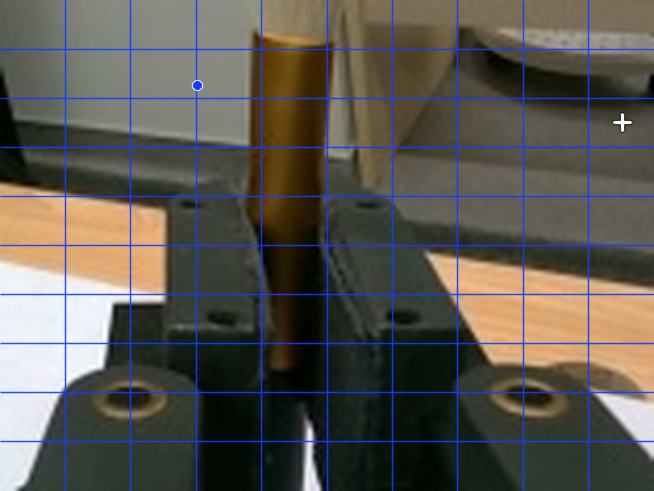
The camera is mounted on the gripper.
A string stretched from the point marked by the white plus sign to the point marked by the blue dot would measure 0.80 m.
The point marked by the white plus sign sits 1.79 m from the camera.
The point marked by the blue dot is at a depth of 1.63 m.
